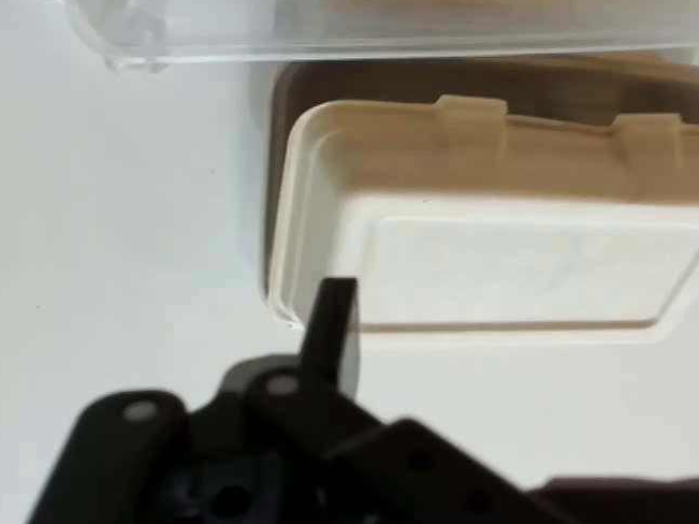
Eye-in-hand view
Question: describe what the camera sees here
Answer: A black gripper is in front of a beige takeout-style container on a white surface, with a clear plastic item along the top edge.

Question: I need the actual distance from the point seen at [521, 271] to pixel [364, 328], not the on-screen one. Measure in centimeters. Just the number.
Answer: 7.8

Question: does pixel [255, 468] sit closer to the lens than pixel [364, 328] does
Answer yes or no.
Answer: Yes.

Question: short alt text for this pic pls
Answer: Robot gripper near a beige food container

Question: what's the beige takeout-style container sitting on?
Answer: It's sitting on a plain white surface.

